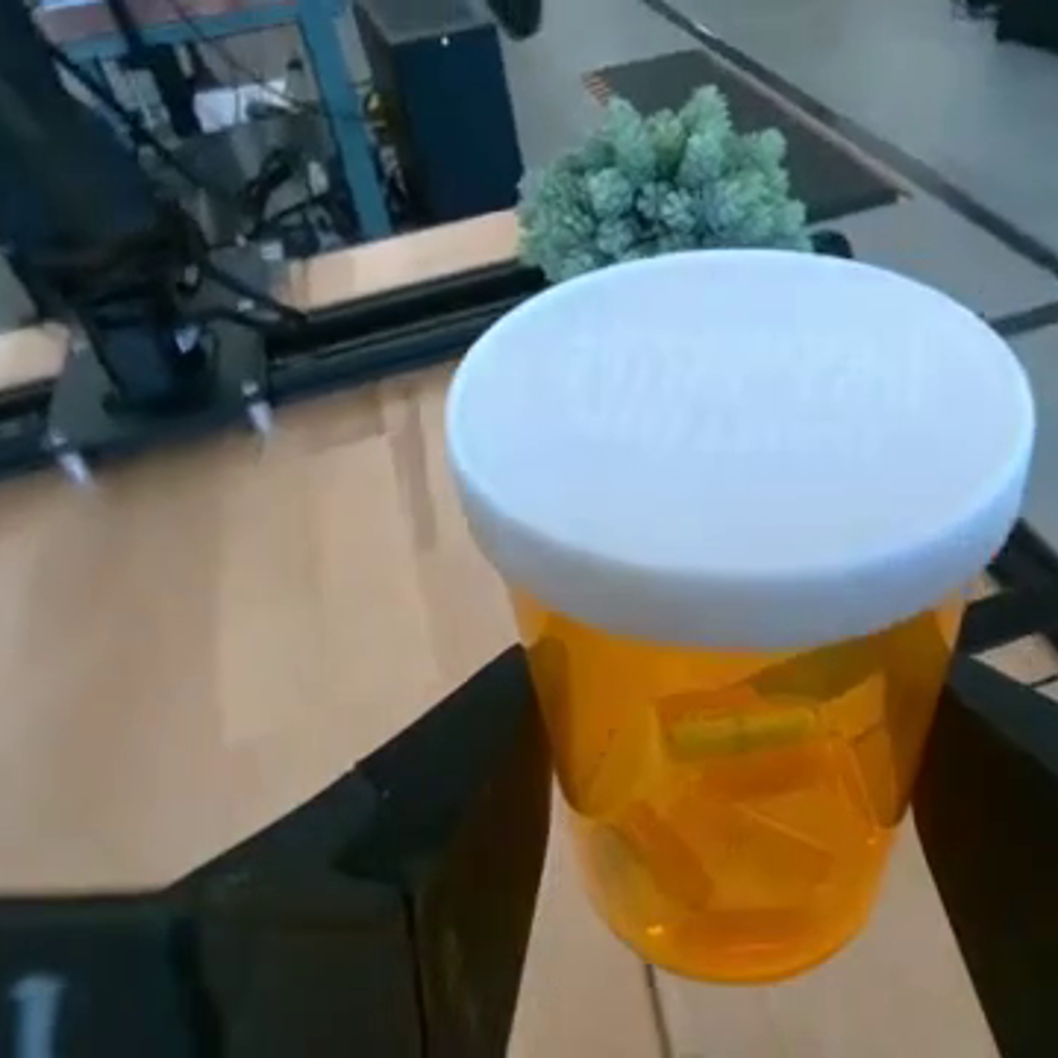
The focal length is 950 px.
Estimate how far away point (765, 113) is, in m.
3.01
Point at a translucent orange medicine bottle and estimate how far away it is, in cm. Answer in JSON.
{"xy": [745, 412], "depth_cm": 7.9}
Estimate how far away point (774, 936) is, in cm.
9.9
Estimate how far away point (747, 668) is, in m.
0.07
